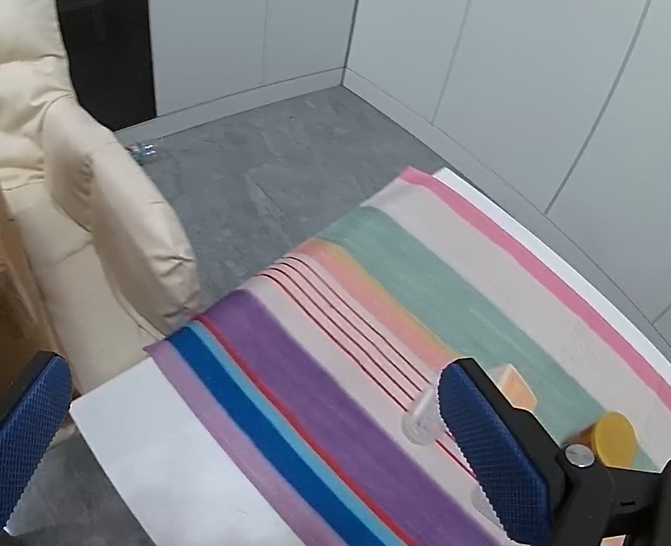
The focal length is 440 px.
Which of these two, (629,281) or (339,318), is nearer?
(339,318)

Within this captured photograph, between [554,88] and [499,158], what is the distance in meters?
0.291

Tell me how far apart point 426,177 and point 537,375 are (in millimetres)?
293

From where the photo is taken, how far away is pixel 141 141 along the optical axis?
3.658ft

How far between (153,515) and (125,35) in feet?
3.485

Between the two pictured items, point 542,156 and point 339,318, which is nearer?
point 339,318

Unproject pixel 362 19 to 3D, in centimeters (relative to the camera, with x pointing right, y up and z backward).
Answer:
(12.5, 85.7, -133.6)

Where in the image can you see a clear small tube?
(423, 418)

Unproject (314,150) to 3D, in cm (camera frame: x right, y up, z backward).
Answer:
(-5.7, 36.6, -129.1)

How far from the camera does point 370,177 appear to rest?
4.143ft

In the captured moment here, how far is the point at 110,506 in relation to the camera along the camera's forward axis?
614 mm

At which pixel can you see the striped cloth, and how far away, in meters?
(323, 425), 0.347 meters

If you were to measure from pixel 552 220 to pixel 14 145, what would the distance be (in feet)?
4.213

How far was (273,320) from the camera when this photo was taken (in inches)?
15.60

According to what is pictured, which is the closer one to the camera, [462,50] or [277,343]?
[277,343]

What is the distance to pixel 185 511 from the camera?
28.2 cm

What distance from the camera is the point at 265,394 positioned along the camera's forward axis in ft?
1.162

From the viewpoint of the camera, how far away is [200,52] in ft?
3.553

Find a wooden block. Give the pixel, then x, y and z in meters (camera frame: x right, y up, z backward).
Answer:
[513,382], at (0.152, -0.093, -0.343)

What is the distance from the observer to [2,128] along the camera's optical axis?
447 mm
